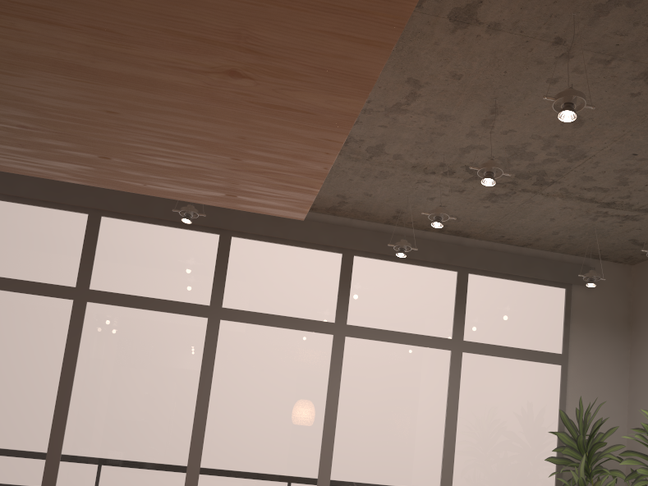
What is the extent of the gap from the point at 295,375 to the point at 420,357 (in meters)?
1.06

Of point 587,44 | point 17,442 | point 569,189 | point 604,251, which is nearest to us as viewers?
point 587,44

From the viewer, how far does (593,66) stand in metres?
3.47

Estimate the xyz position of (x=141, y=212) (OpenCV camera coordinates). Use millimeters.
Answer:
(-1437, -236, 5837)

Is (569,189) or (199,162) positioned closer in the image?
(199,162)

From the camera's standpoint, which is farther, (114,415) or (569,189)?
(114,415)

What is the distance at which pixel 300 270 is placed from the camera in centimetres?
598

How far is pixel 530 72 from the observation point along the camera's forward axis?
142 inches

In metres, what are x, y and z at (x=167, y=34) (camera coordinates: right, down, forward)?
(-0.44, -0.59, 2.15)

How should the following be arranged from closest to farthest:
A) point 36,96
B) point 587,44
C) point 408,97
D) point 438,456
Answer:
point 36,96, point 587,44, point 408,97, point 438,456

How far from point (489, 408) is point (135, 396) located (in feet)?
9.46

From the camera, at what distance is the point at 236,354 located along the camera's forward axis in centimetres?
573

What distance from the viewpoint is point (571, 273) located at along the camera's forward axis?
6357 millimetres

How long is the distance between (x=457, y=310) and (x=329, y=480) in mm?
1788

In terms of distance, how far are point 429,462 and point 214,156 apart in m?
3.73

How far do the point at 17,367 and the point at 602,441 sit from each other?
451 centimetres

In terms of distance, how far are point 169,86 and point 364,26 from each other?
78cm

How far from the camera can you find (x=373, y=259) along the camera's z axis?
241 inches

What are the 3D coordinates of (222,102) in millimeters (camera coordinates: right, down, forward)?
(-339, -471, 2522)

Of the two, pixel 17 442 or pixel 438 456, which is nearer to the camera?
pixel 17 442

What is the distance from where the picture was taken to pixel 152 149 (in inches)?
119

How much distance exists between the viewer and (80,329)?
5.57m

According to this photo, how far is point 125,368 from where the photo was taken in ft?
18.2
